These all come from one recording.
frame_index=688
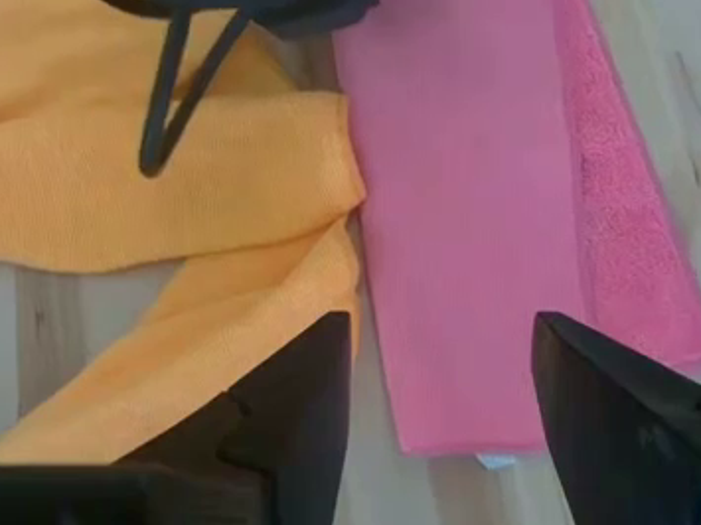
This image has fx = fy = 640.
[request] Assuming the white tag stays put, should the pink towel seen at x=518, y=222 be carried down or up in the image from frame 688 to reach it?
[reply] down
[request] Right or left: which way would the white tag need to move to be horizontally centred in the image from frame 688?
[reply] left
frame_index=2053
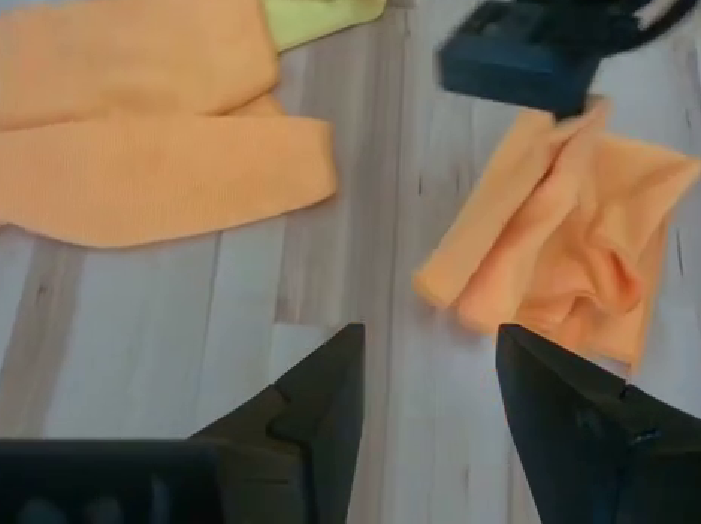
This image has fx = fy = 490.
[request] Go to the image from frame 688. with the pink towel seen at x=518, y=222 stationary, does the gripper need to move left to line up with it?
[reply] no
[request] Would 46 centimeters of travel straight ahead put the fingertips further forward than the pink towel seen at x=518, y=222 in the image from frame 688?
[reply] yes
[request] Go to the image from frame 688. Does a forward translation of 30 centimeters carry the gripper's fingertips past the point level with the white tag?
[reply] yes
